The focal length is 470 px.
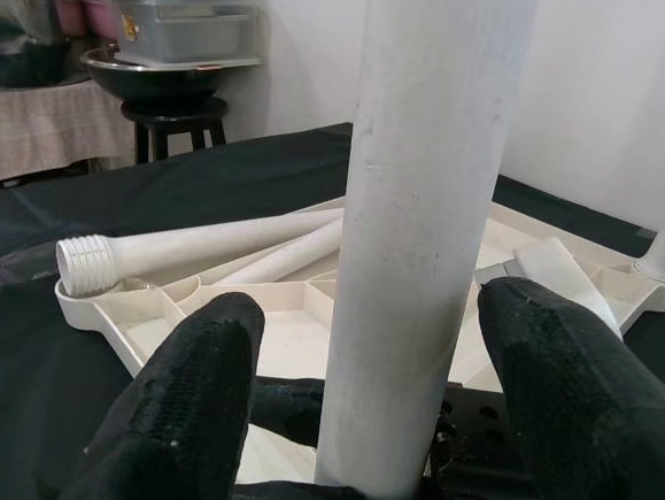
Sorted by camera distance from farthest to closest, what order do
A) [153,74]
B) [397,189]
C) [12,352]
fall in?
[153,74]
[12,352]
[397,189]

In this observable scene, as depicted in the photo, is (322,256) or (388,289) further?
(322,256)

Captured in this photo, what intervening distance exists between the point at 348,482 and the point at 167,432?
0.059m

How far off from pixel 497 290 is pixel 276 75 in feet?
3.303

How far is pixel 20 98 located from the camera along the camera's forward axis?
37.25 inches

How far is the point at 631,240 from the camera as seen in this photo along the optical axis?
1.804 ft

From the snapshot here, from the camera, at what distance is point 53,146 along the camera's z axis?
1.018 meters

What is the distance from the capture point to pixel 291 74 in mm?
986

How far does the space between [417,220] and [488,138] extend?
19 millimetres

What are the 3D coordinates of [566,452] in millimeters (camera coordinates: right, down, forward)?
(33, 28, 64)

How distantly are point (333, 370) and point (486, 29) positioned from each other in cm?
7.2

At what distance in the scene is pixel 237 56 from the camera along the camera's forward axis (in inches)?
38.06

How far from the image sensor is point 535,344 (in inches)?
2.92

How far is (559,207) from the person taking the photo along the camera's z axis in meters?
0.619

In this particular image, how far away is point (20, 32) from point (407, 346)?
1.144m

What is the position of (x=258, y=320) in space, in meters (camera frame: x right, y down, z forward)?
(-0.016, 0.015, 0.102)

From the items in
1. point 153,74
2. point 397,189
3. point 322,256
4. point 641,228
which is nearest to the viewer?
point 397,189

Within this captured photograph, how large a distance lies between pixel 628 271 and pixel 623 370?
0.448 meters

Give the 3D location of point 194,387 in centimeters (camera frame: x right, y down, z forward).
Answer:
(-2.0, 2.0, 6.7)

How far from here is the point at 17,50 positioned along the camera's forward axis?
93.8 centimetres

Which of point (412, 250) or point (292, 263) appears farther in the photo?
point (292, 263)

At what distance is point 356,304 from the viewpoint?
93mm

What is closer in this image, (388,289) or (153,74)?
(388,289)
